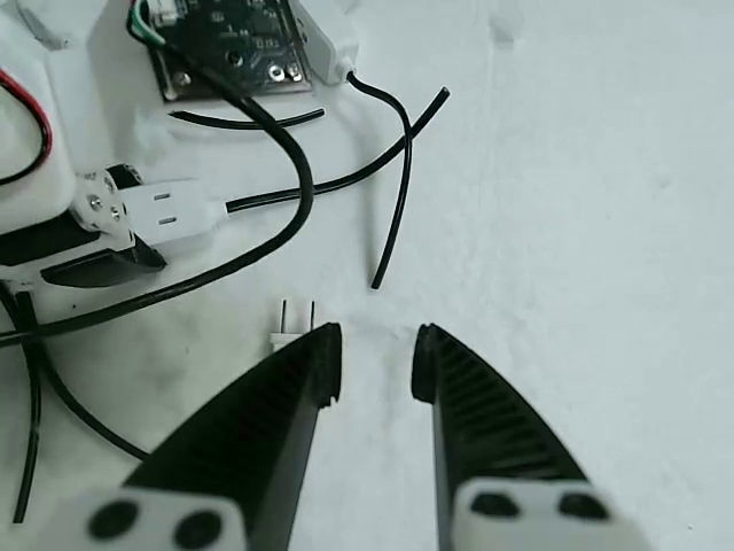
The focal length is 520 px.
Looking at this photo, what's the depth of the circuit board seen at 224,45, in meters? 0.276
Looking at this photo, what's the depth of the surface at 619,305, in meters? 0.267
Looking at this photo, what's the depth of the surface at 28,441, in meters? 0.206
